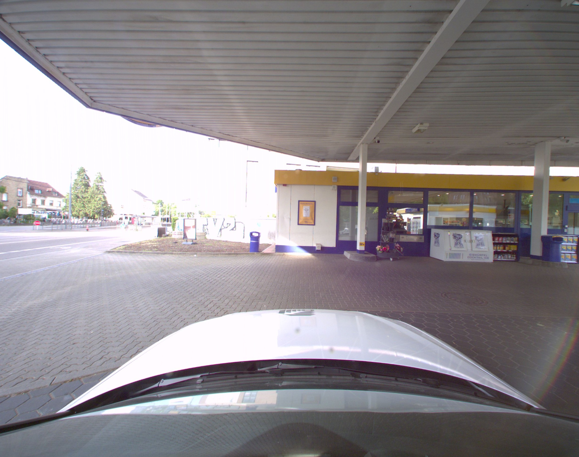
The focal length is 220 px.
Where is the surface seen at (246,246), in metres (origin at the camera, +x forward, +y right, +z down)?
(12.45, -2.72, 1.09)

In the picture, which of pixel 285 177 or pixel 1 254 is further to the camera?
pixel 1 254

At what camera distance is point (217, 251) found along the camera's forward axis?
10.1m

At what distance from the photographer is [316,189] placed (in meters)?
9.35

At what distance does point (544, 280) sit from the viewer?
19.5ft

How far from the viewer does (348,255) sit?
8410mm

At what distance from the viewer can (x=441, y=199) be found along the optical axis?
12.3m

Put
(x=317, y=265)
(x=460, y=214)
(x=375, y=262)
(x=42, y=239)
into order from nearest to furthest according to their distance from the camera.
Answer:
(x=317, y=265) < (x=375, y=262) < (x=460, y=214) < (x=42, y=239)

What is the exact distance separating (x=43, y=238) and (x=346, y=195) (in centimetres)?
2512

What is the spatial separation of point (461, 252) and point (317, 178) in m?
6.22

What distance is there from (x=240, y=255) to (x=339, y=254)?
4.28 metres

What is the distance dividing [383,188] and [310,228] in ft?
11.6

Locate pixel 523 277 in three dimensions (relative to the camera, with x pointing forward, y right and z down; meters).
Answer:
(6.18, 6.57, 1.42)

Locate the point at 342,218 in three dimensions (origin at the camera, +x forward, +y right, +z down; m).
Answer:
(9.35, 2.10, -0.38)

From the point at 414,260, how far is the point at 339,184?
4.15 metres

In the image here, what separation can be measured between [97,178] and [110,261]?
251 ft

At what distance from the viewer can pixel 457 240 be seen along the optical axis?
27.0 feet

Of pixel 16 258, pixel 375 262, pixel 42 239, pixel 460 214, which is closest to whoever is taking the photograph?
pixel 375 262

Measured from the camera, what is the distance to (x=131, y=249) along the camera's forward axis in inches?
443

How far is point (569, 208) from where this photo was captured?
29.5ft

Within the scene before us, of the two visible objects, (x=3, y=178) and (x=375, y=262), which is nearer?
(x=375, y=262)

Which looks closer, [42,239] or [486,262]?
[486,262]

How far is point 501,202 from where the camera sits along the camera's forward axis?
1314 centimetres
